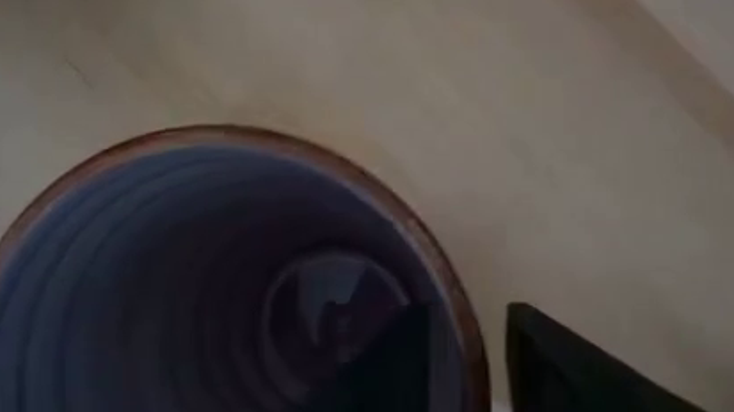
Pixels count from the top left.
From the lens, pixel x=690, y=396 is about seven inches away.
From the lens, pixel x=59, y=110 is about nine inches away.
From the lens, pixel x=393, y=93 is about eight inches away.
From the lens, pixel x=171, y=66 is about eight inches away.
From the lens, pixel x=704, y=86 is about seven inches away.
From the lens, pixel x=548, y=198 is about seven inches away.
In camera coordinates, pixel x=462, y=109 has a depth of eight inches.
